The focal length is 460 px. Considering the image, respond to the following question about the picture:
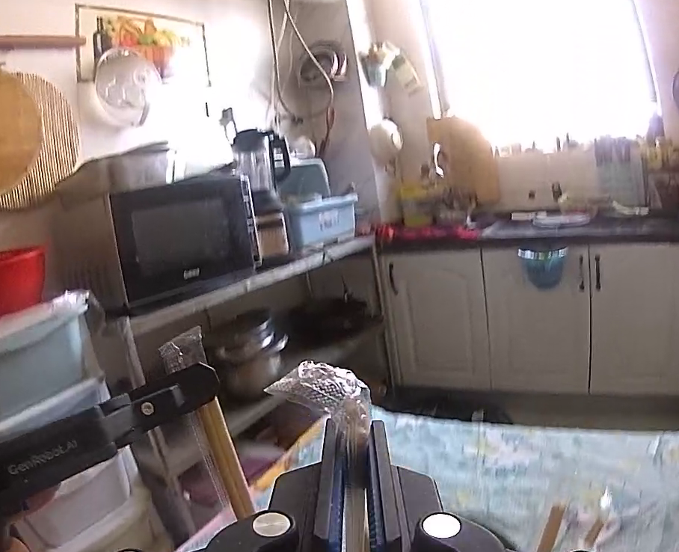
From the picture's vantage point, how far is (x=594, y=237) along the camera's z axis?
1436 mm

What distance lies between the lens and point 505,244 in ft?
5.294

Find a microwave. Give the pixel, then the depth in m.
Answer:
[186,238], 1.065 m

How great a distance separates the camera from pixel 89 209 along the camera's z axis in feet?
3.126

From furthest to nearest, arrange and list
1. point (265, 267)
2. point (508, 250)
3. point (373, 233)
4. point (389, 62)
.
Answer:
point (389, 62) > point (373, 233) > point (508, 250) > point (265, 267)

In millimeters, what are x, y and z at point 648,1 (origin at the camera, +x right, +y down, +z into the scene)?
(1425, -1356, 1512)

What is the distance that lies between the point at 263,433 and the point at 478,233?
3.489 ft

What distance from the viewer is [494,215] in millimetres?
2056

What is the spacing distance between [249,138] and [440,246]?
828 millimetres

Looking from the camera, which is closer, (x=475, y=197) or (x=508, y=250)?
(x=508, y=250)

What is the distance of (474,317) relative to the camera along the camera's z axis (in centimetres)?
174.1

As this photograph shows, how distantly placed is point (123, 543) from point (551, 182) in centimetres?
216.0

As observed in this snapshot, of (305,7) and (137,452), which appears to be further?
(305,7)

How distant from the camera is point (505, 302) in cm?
165.9

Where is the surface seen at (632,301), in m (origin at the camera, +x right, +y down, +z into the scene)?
(1.044, 0.069, 1.403)

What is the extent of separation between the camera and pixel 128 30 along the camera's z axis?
4.255 feet

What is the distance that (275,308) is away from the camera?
191.1 cm

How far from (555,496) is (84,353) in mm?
916
